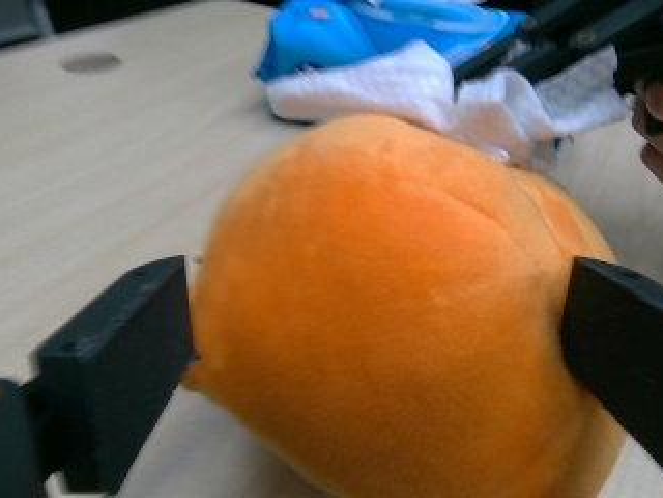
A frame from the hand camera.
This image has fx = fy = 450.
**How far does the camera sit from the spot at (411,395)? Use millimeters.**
It's about 83 mm away.

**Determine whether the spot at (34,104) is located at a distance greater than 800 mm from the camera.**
no

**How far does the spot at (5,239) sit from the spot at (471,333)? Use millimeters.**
Somewhere around 241 mm.

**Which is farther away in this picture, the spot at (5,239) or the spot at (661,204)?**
The more distant is the spot at (661,204).

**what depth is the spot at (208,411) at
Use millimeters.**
Around 163 mm.

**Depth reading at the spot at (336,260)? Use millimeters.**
89 mm from the camera.

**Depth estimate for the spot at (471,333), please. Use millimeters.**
The camera is 83 mm from the spot at (471,333).

